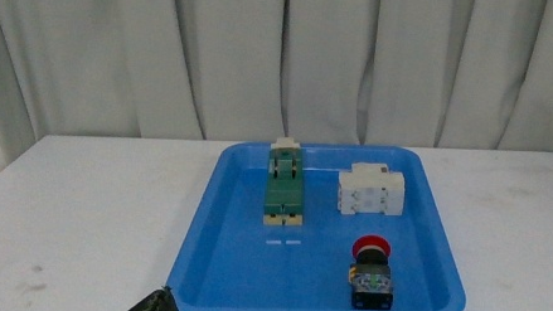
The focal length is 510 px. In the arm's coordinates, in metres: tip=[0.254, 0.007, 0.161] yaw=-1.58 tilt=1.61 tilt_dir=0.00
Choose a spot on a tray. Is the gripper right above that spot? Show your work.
Tray: at (239, 270)
Spot straight below the gripper: below the image
Gap right in the image ≈ -0.088 m
Gap up in the image ≈ 0.325 m
Image right, in the arm's axes = (cos(yaw), sin(yaw)) = (cos(-1.58), sin(-1.58)) = (-0.009, -1.000)
Image up, in the arm's axes = (-sin(yaw), cos(yaw)) = (1.000, -0.009)
Move = gap right × image right + gap up × image up = -0.088 × (-0.009, -1.000) + 0.325 × (1.000, -0.009) = (0.326, 0.085) m
New position = tip + move = (0.254, 0.007) + (0.326, 0.085) = (0.580, 0.092) m
Length of the move = √(0.326² + 0.085²) = 0.337 m
Lined up (within 0.02 m)? 0.337 ≥ 0.02, so no
